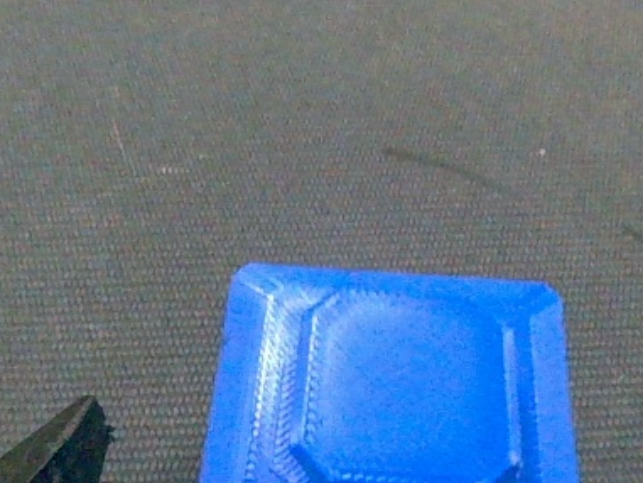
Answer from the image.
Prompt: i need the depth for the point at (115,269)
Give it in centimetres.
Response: Maybe 17.3 cm.

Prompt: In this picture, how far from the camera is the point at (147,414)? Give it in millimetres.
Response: It's roughly 150 mm from the lens.

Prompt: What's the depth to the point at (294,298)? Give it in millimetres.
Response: Looks like 89 mm.

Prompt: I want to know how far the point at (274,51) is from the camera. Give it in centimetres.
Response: 22.2 cm, roughly.

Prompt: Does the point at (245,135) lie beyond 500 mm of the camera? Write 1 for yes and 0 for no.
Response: 0

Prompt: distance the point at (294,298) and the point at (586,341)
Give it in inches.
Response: Straight line: 3.9 in.

